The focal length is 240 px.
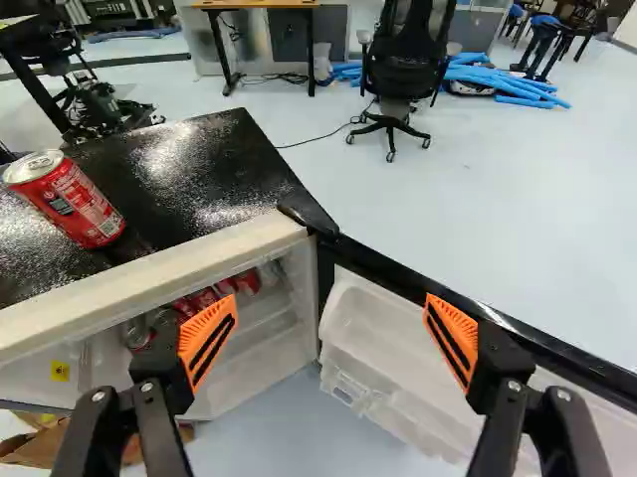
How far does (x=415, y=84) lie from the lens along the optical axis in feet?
5.17

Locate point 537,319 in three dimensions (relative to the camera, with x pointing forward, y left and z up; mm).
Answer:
(1087, -964, -323)

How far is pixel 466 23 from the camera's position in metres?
2.56

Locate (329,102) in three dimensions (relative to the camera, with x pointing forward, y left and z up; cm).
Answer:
(241.9, -1.3, 149.7)

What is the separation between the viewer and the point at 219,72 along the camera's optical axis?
2751 millimetres

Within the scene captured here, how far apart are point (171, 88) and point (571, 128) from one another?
4.11 metres

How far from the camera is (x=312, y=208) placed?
32.2cm

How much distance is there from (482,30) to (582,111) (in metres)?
1.42

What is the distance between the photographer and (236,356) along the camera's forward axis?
712 mm

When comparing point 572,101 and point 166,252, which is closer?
point 166,252

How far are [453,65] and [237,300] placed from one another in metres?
3.36

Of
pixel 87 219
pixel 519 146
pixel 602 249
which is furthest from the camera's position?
pixel 519 146

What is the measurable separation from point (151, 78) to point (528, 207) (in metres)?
3.98

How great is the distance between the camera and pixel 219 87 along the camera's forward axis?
8.470 feet

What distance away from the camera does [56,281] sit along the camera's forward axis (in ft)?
0.85

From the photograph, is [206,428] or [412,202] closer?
[206,428]

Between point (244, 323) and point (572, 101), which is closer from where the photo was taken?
point (244, 323)

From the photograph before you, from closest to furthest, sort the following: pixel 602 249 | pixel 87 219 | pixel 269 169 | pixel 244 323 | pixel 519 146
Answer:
pixel 87 219 < pixel 269 169 < pixel 244 323 < pixel 602 249 < pixel 519 146

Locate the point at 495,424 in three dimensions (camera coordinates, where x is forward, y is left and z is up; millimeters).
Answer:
(90, -64, -67)

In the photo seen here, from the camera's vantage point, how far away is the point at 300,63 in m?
2.65

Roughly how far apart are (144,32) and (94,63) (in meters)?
1.26

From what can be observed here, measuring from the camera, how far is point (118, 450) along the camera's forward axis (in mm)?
99

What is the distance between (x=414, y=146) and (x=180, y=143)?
6.299 ft
